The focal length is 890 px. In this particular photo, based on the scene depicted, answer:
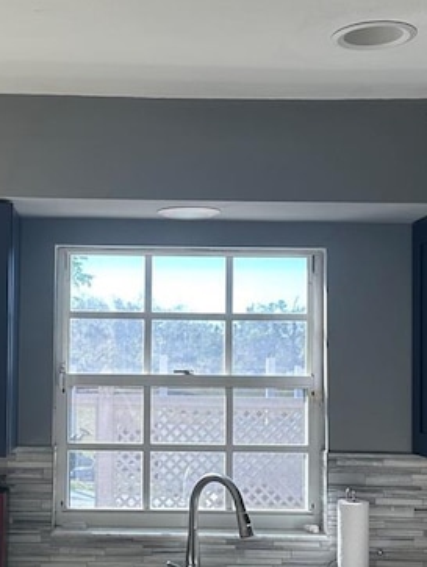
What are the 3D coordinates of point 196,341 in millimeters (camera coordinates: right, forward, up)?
(-63, 3124, -206)

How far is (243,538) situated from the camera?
2774 mm

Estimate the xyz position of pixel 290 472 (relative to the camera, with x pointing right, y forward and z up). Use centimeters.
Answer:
(27, 310, -66)

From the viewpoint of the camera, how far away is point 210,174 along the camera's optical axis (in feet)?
8.74

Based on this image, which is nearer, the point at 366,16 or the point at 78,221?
the point at 366,16

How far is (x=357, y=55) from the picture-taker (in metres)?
2.33

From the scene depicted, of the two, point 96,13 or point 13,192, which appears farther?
point 13,192

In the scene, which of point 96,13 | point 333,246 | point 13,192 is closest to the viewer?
point 96,13

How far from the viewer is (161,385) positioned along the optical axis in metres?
3.09

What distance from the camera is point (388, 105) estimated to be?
108 inches

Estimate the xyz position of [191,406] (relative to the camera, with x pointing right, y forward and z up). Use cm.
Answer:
(-8, 309, -44)

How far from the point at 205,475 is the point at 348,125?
1.21m

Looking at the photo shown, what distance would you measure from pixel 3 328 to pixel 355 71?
1237 mm

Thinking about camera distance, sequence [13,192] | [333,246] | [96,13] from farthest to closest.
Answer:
[333,246]
[13,192]
[96,13]

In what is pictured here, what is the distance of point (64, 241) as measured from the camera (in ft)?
9.91

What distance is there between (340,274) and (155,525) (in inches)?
42.4

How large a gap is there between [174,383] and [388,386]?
0.73m

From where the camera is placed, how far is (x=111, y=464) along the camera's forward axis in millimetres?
3041

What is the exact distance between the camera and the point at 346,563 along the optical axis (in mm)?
2842

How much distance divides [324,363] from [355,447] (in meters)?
0.31

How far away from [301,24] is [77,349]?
4.71 ft

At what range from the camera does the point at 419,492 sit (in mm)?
3019
